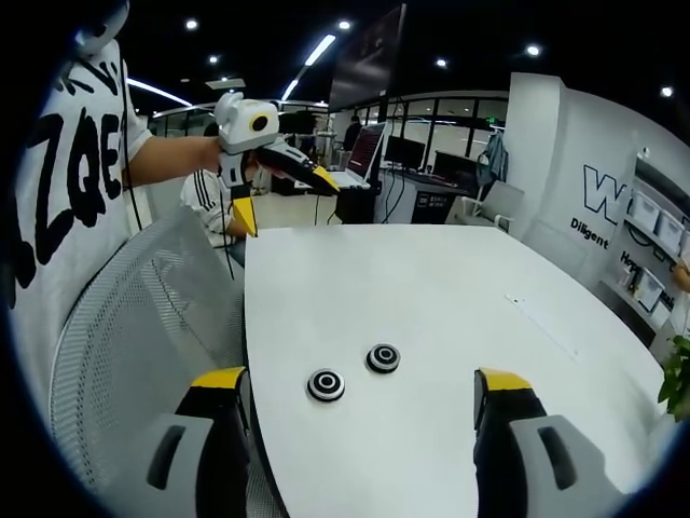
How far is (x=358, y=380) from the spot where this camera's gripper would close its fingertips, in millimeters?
163

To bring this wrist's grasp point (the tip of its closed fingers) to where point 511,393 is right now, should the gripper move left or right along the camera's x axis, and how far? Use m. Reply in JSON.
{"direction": "right", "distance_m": 0.086}

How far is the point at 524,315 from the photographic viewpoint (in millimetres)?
421

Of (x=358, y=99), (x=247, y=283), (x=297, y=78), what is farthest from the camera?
(x=297, y=78)

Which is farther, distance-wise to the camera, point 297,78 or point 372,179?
point 297,78

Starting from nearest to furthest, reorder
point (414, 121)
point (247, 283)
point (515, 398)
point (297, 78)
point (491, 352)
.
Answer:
point (515, 398)
point (491, 352)
point (247, 283)
point (297, 78)
point (414, 121)

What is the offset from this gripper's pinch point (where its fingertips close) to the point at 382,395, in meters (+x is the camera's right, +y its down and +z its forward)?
(0.028, 0.098, 0.123)

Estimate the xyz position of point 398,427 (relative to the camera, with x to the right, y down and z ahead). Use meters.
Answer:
(0.048, 0.185, 0.210)

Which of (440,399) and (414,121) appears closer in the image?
(440,399)

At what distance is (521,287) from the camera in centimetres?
53.6

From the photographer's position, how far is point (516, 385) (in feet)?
0.328

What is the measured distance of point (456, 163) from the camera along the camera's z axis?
2.963m

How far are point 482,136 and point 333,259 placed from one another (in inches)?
145.33

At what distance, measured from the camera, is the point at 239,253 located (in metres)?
0.824

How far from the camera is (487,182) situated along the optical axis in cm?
210.0

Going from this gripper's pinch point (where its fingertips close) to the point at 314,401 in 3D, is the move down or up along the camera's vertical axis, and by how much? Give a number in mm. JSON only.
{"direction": "down", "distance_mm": 97}

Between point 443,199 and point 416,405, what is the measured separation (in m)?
2.359

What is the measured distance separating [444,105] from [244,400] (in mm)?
4843

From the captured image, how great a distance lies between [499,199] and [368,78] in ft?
6.748

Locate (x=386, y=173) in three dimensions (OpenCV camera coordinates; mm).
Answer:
(337, -1028, 2386)

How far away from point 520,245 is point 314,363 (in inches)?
41.86

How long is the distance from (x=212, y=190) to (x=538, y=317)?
1.232 metres

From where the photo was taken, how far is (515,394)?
3.63 inches

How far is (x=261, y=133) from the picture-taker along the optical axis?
0.240 meters

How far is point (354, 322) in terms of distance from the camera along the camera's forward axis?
358mm

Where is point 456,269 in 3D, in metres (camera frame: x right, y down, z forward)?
(0.269, 0.010, 0.572)

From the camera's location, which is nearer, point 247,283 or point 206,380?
point 206,380
